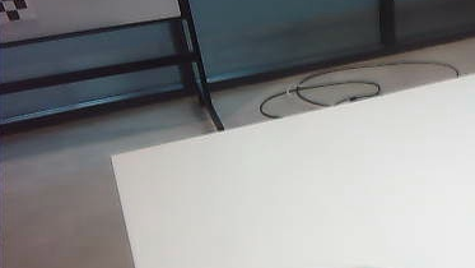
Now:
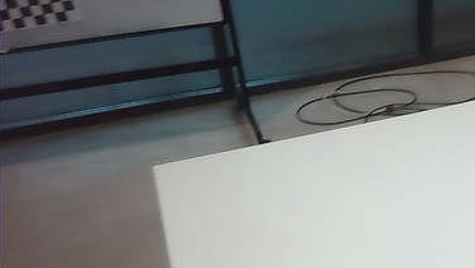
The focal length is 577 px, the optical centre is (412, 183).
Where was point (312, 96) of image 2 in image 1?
[275, 90]
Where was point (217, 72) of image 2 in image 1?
[176, 68]
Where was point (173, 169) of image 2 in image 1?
[132, 158]
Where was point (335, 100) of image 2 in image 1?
[298, 93]
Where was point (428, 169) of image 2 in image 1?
[385, 149]
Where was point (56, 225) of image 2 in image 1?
[16, 228]
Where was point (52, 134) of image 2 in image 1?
[9, 137]
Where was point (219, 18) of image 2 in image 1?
[177, 13]
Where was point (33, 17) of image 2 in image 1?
out of view
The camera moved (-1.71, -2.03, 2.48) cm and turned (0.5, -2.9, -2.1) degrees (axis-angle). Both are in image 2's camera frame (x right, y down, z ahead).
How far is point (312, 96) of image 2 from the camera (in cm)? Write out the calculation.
Same point in image 1: (275, 90)
Lens distortion: small
Without the rotation = (275, 90) rotated by (-0.5, 2.9, 2.1) degrees = (309, 92)
Shift in y = 92 − 96 = -4 px, too small to triangulate
Depth by eye ≈ 269.6 cm
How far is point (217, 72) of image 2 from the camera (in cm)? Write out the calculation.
Same point in image 1: (176, 68)
Lens distortion: small
Without the rotation = (176, 68) rotated by (-0.5, 2.9, 2.1) degrees = (214, 67)
Shift in y = 67 − 72 = -5 px, too small to triangulate
Depth by eye ≈ 261.0 cm
